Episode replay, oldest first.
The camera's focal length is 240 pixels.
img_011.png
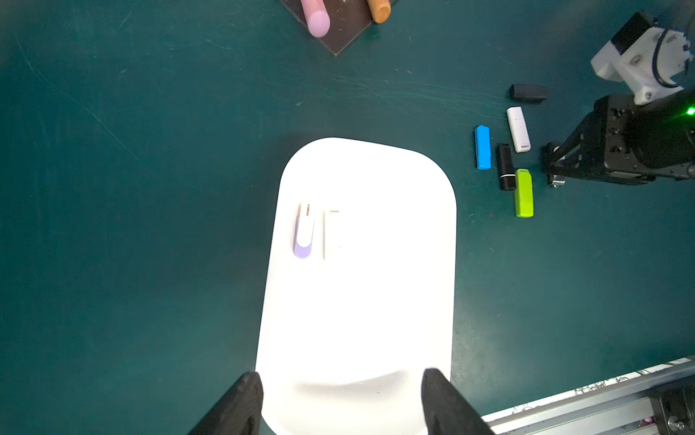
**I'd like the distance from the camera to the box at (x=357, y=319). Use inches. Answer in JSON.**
{"estimate_in": 10.5}

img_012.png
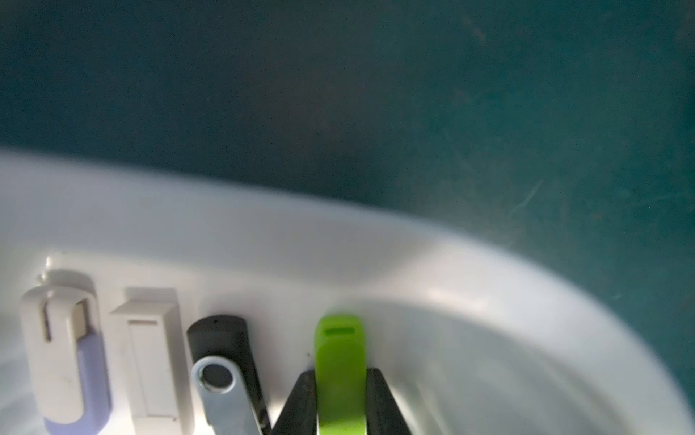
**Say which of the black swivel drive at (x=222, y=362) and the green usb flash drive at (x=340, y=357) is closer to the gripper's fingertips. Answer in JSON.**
{"estimate": "green usb flash drive"}

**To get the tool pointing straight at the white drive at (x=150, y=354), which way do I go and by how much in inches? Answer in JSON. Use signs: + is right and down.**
{"right_in": -2.8, "down_in": -0.3}

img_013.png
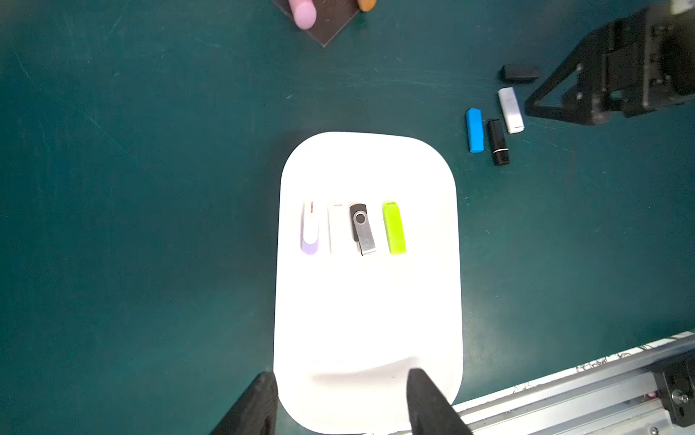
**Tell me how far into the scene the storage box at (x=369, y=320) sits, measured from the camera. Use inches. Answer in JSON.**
{"estimate_in": 10.6}

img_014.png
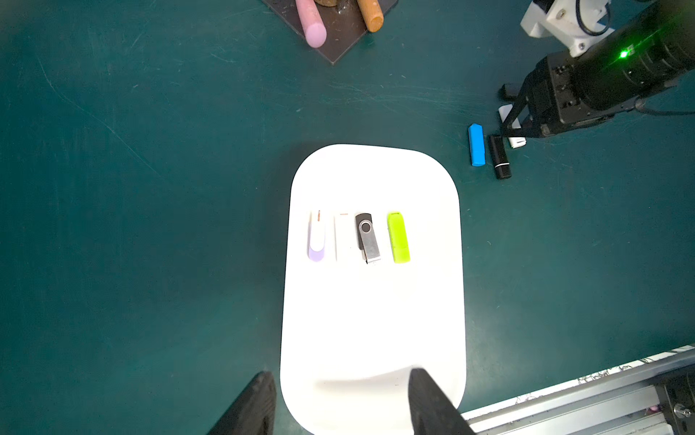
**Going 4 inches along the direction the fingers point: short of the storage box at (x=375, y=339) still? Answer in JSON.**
{"estimate": true}

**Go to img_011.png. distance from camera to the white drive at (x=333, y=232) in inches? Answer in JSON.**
{"estimate_in": 10.7}

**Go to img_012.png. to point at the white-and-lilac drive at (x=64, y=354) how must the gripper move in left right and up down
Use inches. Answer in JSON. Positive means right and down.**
{"right_in": -4.1, "down_in": -0.3}

